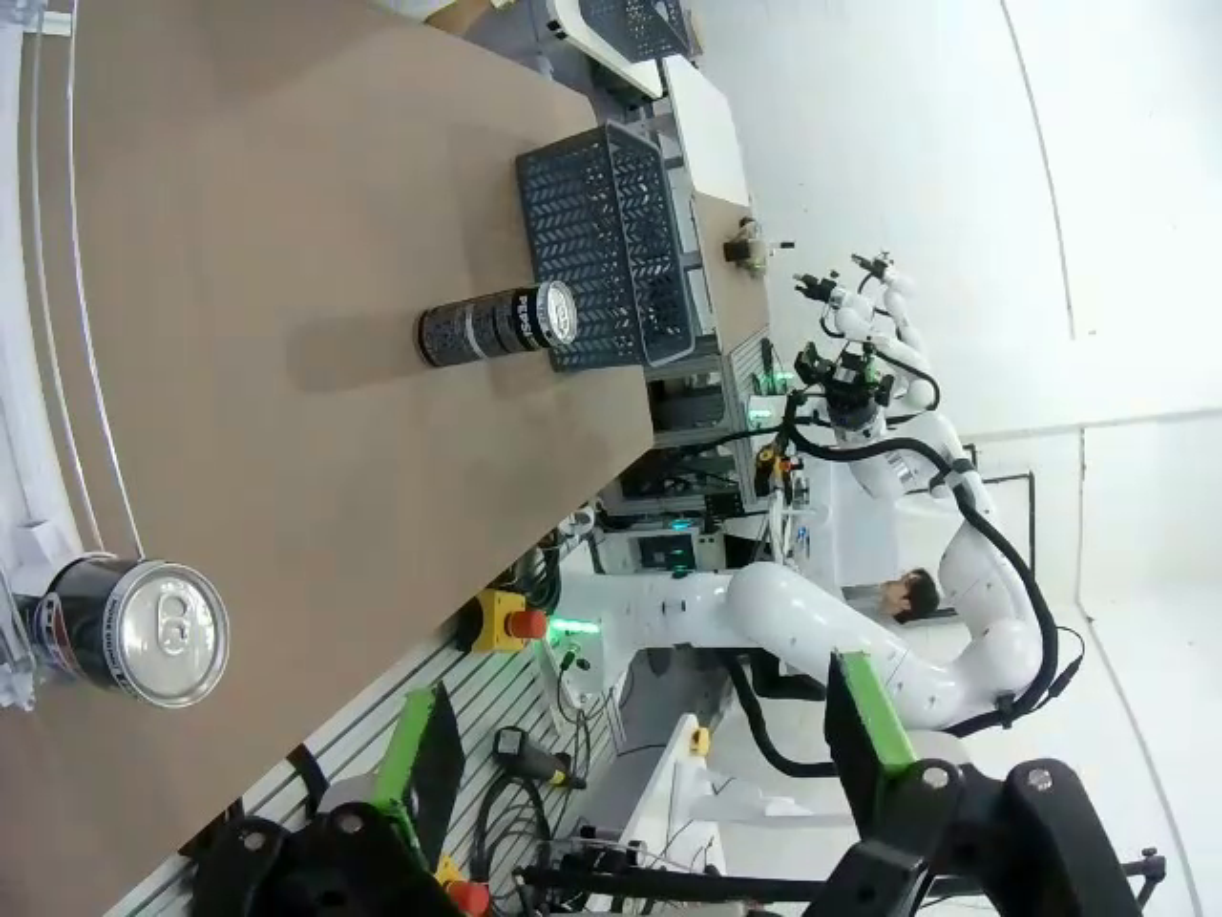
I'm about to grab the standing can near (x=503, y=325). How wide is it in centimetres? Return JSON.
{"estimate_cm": 5.3}
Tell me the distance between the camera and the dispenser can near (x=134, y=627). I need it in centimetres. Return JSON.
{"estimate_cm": 20.1}
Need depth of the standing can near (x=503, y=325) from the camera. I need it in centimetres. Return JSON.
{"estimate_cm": 56.3}
